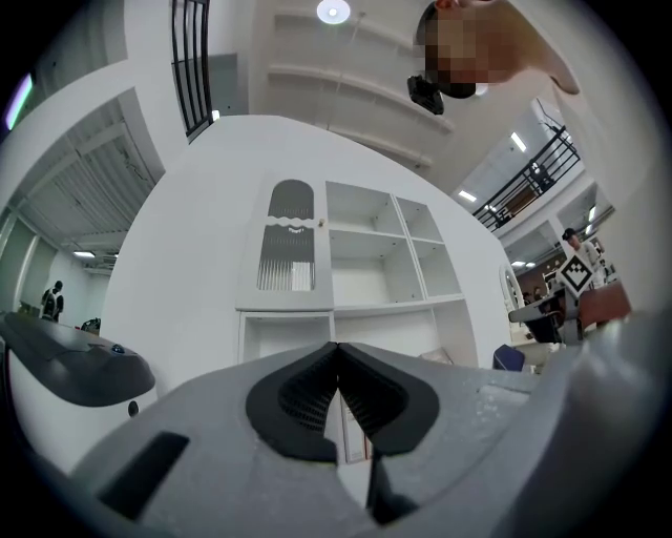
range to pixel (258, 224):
21.3 inches
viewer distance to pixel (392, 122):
133.4 inches
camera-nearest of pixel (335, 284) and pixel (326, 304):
pixel (326, 304)
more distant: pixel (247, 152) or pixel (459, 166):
pixel (459, 166)
